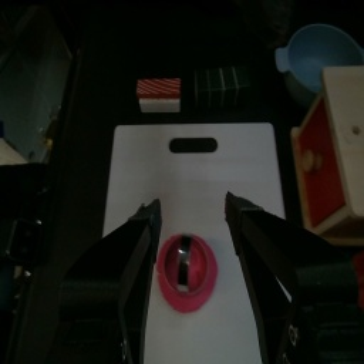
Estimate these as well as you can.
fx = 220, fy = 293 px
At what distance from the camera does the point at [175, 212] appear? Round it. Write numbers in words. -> thirty-three centimetres
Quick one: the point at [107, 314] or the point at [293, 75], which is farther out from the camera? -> the point at [293, 75]
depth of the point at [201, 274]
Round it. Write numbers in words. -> twenty-eight centimetres
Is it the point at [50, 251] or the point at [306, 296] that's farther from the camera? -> the point at [50, 251]
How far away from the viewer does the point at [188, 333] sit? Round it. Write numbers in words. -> twenty-eight centimetres
